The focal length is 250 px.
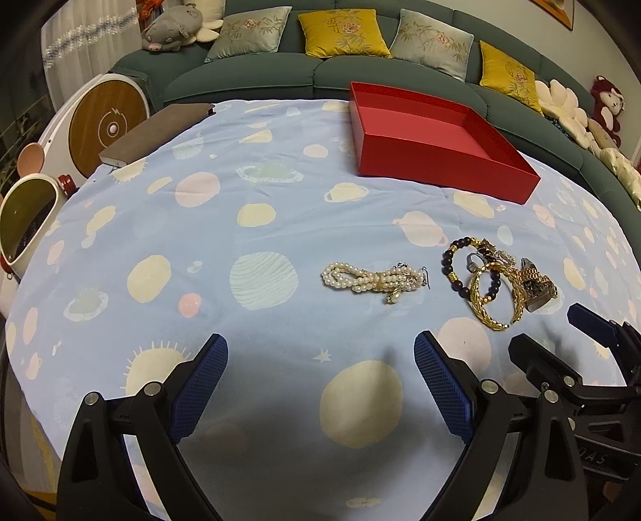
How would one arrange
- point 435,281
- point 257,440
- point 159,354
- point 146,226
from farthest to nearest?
1. point 146,226
2. point 435,281
3. point 159,354
4. point 257,440

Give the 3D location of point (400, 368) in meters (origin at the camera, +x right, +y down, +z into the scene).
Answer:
(0.049, 0.061, 0.140)

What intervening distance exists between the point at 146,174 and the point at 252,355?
286mm

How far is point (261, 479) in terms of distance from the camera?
0.099m

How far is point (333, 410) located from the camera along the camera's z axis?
12.6 cm

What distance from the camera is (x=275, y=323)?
0.155m

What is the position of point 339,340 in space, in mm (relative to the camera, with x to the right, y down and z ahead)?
(11, 44, 150)

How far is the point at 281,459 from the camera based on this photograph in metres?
0.108

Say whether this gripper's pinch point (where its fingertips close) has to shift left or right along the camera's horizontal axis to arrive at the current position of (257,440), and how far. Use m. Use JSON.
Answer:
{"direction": "left", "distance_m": 0.036}

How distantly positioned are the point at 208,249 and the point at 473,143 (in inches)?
17.32

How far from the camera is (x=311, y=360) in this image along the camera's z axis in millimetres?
143

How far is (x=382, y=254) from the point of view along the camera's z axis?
0.190m

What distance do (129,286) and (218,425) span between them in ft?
0.446

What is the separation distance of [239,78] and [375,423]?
3.618 feet

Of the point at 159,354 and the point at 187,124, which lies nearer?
the point at 159,354

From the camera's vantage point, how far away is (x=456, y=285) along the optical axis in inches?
6.76

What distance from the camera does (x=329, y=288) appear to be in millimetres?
172

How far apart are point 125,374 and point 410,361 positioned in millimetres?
198

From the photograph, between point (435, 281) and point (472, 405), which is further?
point (435, 281)

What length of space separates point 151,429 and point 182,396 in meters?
0.020

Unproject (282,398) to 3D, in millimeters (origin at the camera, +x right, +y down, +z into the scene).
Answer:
(-23, 74, 129)

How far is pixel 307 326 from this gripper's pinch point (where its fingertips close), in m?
0.026

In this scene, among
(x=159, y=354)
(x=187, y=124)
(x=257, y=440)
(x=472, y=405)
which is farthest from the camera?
(x=187, y=124)

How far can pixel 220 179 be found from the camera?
0.787ft

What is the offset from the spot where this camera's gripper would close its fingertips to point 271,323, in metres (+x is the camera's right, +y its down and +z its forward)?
(-0.032, 0.000, 0.024)

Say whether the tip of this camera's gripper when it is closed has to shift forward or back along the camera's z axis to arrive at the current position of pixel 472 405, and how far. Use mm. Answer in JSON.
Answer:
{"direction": "back", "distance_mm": 70}

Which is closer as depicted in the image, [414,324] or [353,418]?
[353,418]
